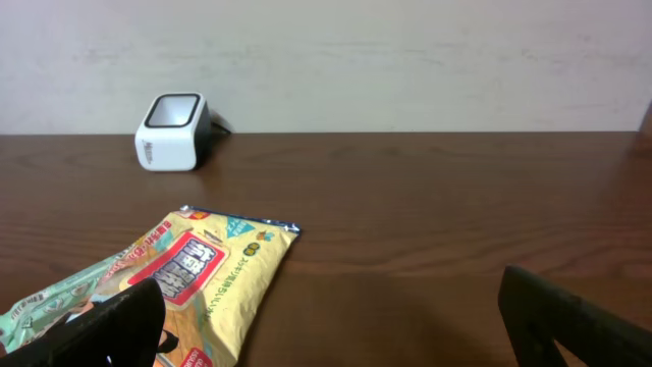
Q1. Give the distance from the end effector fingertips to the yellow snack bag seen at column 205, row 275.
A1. 208 mm

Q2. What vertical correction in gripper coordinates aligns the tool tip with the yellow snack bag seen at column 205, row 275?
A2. down by 113 mm

